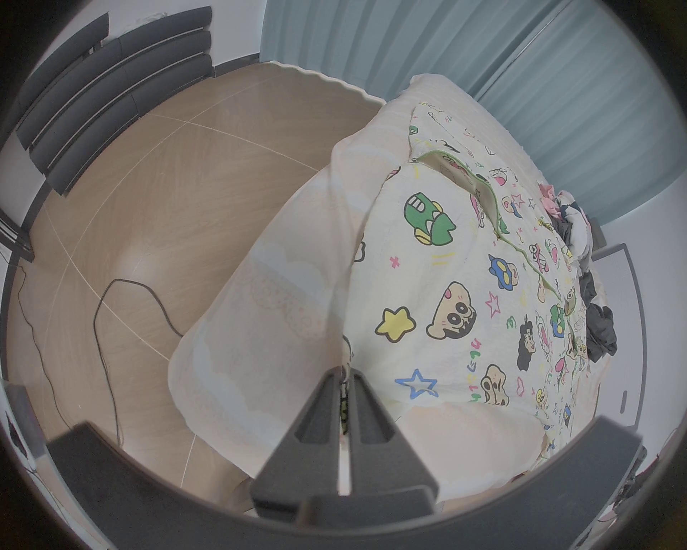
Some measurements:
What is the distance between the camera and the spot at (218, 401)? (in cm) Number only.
7.5
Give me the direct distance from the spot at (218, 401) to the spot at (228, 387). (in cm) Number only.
1.2
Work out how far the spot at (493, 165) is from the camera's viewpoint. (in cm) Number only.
27.9
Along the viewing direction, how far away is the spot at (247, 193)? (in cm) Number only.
55.5
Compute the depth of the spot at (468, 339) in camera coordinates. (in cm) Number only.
11.4
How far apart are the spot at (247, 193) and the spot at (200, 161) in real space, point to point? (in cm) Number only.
28.1
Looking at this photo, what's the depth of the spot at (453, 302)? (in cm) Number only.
11.8
